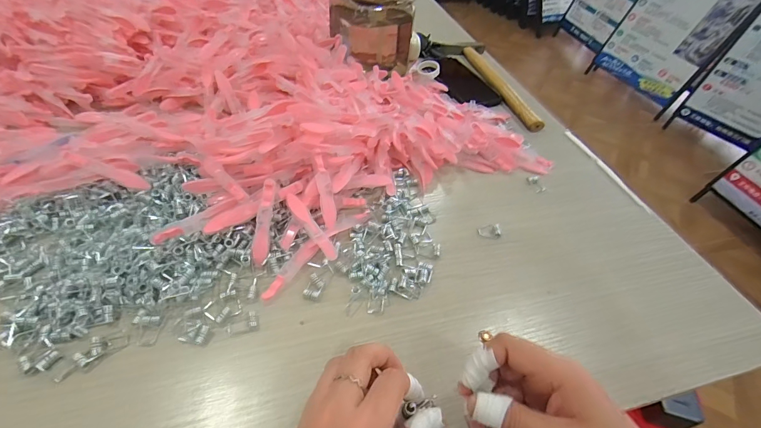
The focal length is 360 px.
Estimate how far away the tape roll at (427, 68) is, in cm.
59.2
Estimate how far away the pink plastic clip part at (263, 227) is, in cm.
32.3
